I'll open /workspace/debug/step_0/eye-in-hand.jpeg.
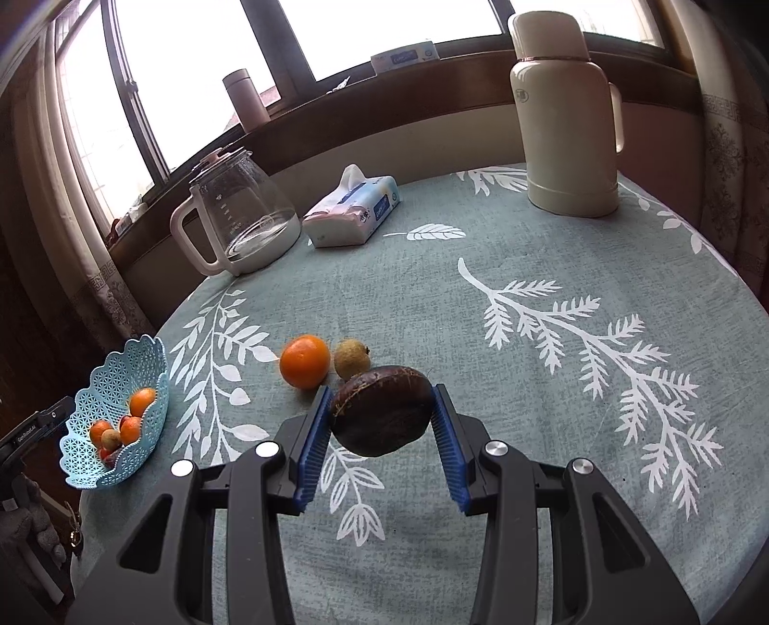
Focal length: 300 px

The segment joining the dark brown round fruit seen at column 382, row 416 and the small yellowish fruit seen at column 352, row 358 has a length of 10 centimetres.
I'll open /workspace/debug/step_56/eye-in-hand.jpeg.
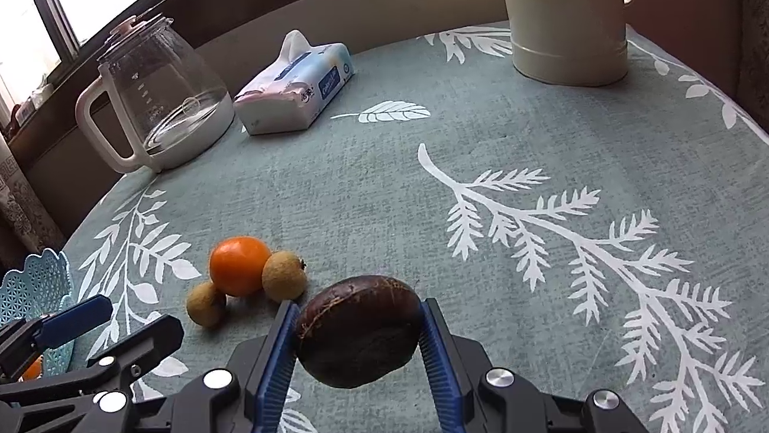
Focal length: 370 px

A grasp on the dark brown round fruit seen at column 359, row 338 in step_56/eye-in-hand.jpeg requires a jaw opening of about 4 centimetres.
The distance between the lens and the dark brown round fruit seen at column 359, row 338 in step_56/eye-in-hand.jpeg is 10 centimetres.
